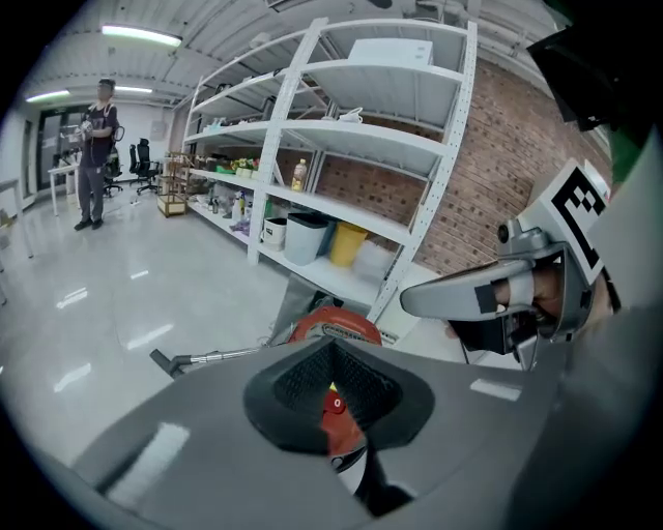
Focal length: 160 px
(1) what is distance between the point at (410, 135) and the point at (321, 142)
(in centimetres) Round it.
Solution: 72 centimetres
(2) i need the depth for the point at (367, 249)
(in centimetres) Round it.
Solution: 139 centimetres
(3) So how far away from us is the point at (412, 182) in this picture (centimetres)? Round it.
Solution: 109 centimetres
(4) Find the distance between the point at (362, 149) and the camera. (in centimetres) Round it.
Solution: 89 centimetres
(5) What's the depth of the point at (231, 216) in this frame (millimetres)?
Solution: 1376 millimetres
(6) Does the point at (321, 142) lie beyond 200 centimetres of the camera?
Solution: no
